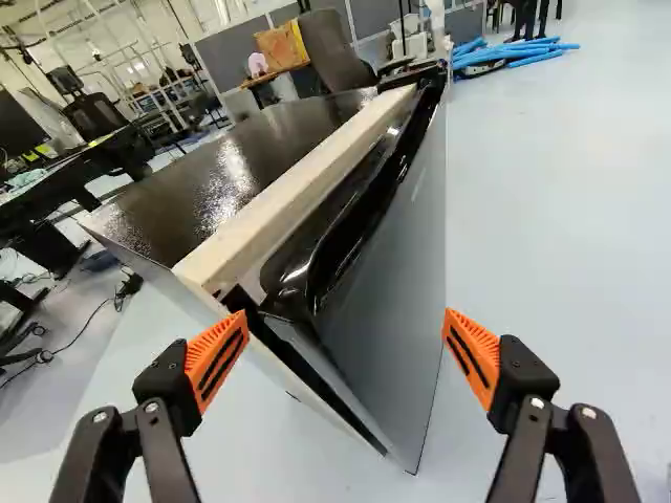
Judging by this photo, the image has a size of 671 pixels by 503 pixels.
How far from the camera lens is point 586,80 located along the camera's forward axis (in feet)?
7.071

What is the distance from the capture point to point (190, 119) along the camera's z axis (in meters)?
4.741

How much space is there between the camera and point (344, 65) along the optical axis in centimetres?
139.8

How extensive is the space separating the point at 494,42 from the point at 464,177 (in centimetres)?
352.4

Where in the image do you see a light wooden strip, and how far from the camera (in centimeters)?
[305, 189], 23.8 centimeters

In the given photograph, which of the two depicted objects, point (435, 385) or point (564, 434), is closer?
point (564, 434)

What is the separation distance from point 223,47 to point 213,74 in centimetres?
31.1

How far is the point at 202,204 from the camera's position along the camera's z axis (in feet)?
0.908

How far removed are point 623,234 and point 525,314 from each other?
0.608 metres

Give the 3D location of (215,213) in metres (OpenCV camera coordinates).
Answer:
(-0.132, -0.050, 0.253)

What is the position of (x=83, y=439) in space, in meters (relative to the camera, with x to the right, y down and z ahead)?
(-0.099, 0.067, 0.089)

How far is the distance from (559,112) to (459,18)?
7.516ft

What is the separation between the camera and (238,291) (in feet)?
0.664

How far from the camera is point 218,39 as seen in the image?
250.6 centimetres

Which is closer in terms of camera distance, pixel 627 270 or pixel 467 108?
pixel 627 270

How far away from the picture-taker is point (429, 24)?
2656 millimetres

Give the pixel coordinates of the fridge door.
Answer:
(390,299)

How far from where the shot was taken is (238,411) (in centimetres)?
92.9

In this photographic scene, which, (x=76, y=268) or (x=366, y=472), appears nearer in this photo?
(x=366, y=472)
